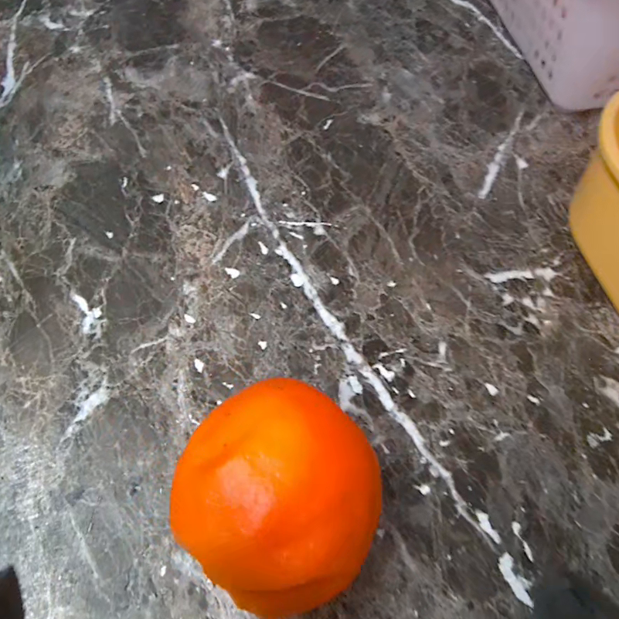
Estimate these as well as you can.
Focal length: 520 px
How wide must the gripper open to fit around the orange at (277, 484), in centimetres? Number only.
7
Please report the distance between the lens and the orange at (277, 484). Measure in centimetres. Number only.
17
